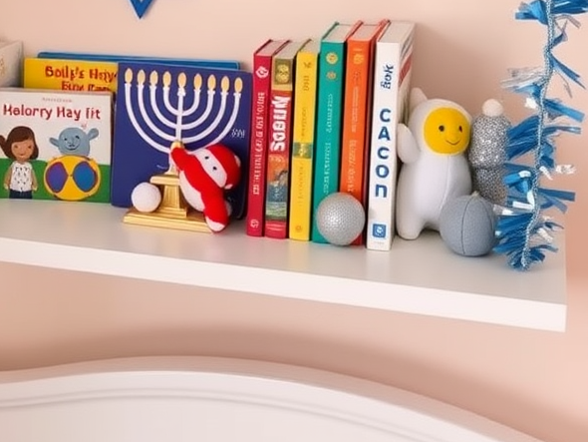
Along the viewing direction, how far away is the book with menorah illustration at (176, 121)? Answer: It's about 1.87 m away.
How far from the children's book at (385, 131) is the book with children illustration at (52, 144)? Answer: About 0.39 m.
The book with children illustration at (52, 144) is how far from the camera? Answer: I'd estimate 1.93 m.
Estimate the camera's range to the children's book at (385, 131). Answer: The depth is 1.73 m.
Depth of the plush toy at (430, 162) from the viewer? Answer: 1.75 m from the camera.
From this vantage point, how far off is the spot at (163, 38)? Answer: Approximately 1.95 m.
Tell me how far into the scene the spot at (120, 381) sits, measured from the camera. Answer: Close to 1.92 m.
